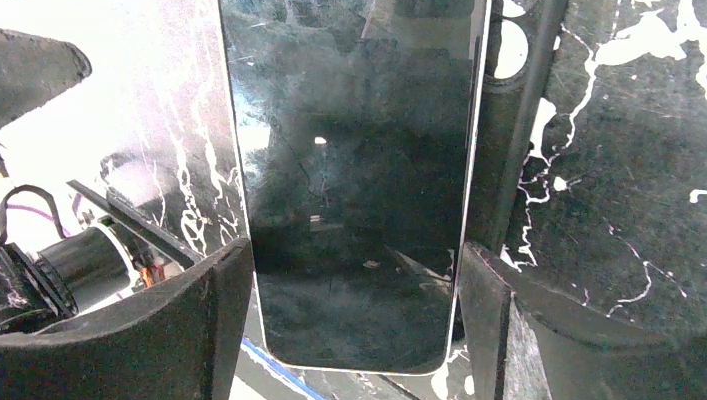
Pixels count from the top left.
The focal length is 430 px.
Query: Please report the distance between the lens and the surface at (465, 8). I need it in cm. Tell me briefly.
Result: Somewhere near 10.9 cm.
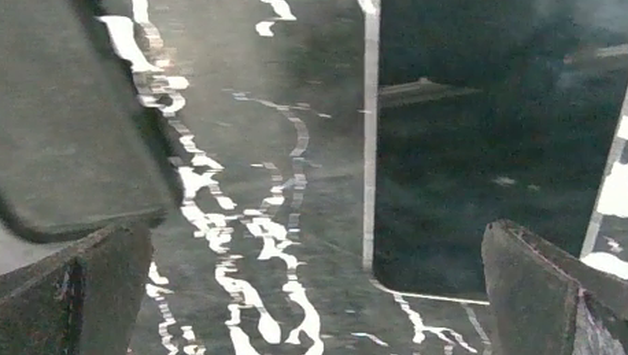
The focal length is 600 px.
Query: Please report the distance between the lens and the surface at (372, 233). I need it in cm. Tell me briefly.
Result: Somewhere near 20.7 cm.
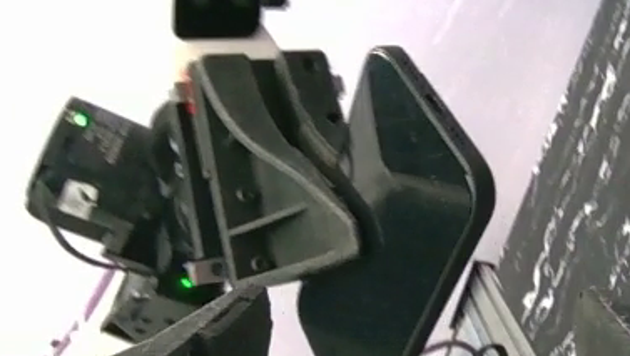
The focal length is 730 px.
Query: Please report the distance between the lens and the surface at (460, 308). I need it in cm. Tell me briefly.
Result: Somewhere near 90.9 cm.
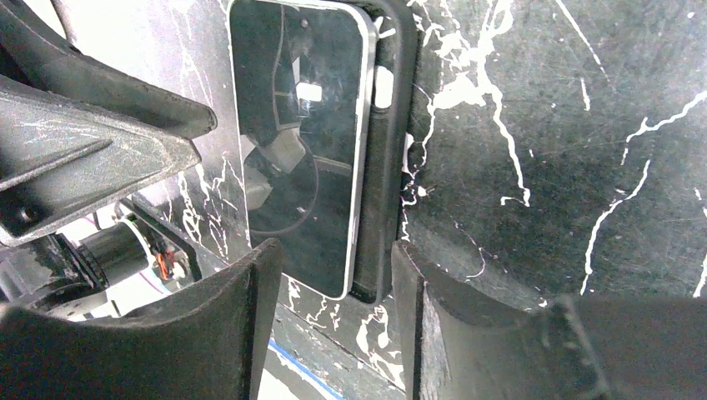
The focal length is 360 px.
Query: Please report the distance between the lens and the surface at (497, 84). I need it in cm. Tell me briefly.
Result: Somewhere near 12.0 cm.
